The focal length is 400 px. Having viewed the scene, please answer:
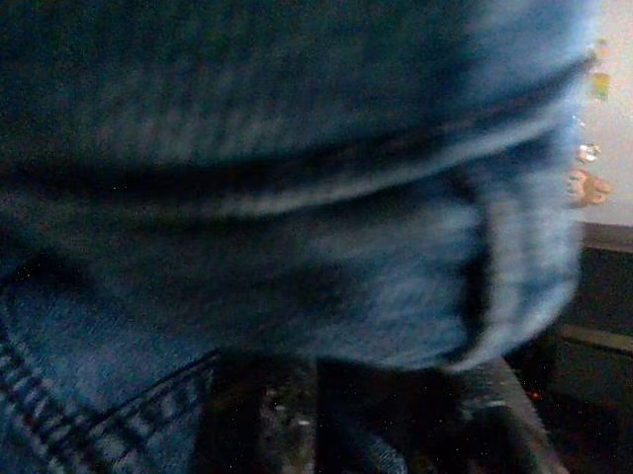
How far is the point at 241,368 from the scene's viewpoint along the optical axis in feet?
0.20

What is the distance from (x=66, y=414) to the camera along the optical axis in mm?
84

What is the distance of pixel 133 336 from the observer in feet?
0.28

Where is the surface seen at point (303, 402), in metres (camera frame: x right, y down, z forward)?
(-0.002, 0.025, 0.059)

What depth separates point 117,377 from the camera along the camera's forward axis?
0.09m

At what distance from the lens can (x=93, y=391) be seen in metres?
0.09

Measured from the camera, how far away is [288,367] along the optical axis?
6.1 centimetres

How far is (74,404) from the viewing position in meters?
0.09

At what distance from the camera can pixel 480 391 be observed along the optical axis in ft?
0.20

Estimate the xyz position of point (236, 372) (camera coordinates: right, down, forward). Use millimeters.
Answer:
(-12, 22, 62)

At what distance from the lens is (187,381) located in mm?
84

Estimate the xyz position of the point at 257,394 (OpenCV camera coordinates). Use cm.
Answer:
(-0.9, 2.4, 5.9)
